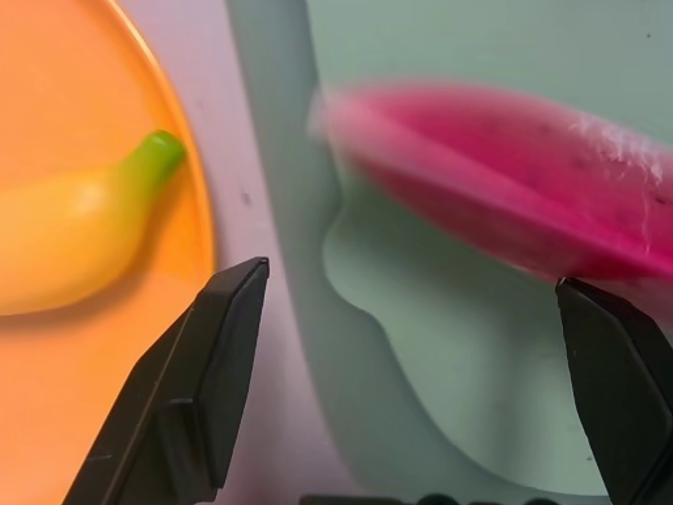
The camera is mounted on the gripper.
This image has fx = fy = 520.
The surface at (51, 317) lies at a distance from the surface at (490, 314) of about 14 cm.
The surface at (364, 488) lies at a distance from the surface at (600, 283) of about 11 cm.
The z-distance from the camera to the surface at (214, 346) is 9 cm.
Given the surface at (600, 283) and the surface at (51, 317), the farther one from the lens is the surface at (51, 317).
